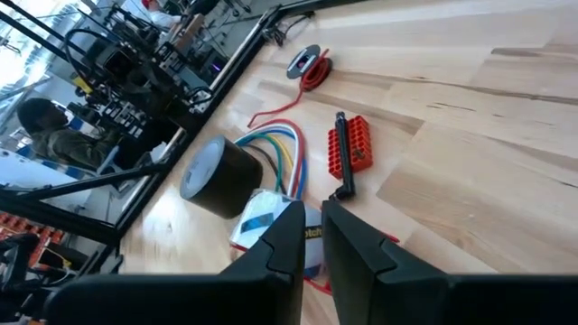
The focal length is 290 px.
> how far the small black spool at pixel (223,176) from gripper fingers
Give it in m. A rough figure will do.
0.29 metres
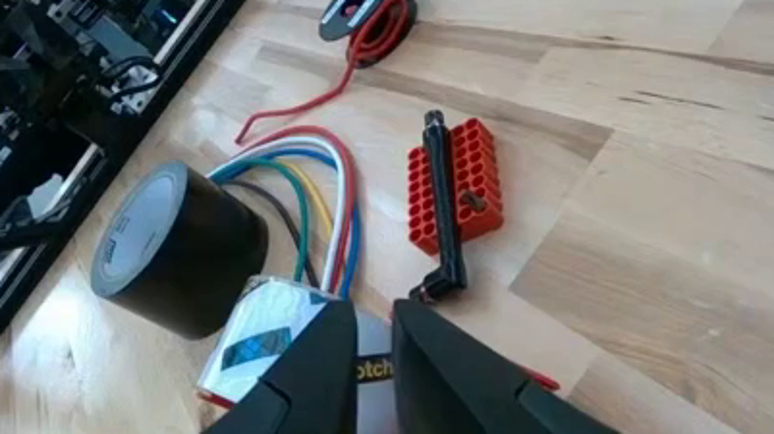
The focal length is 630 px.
> how far the black spool at pixel (182,245) from gripper fingers
Give it in m. A rough figure will do.
0.29 metres
